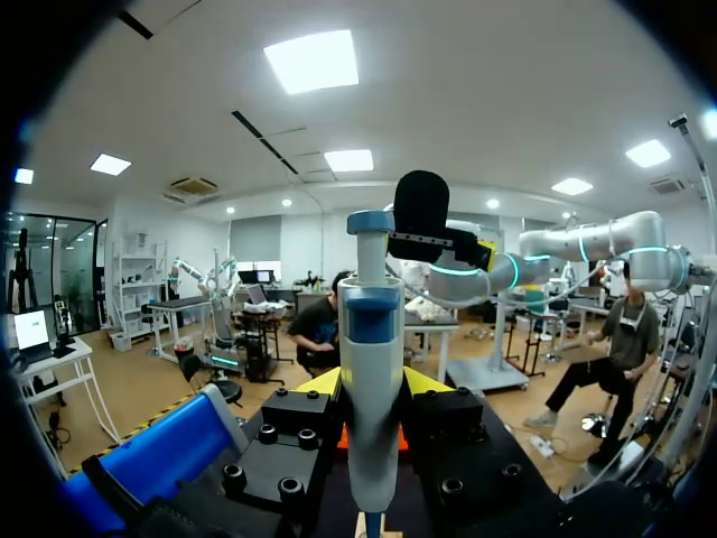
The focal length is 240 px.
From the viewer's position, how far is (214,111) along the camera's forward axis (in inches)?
54.70

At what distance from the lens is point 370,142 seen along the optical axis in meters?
2.471

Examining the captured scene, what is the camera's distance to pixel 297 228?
17.790 feet

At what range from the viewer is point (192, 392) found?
1.642 metres

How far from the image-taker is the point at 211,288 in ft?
7.730

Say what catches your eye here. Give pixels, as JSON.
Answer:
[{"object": "pipette", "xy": [371, 380]}]

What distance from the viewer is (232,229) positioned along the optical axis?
547.7cm

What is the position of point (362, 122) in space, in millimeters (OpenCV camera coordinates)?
(-77, -1594, 2025)

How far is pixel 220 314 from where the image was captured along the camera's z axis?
7.798 feet

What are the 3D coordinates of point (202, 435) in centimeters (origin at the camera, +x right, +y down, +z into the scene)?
(-17.9, 16.6, 16.5)

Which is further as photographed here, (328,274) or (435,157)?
(328,274)

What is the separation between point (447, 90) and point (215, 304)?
3.213 meters

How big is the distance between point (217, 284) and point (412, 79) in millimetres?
3015

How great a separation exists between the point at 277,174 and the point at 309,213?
7.187ft

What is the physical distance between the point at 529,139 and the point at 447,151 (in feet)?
3.539

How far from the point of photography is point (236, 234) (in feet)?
17.975

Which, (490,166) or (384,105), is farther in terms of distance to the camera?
(490,166)

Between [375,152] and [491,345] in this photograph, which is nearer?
[375,152]
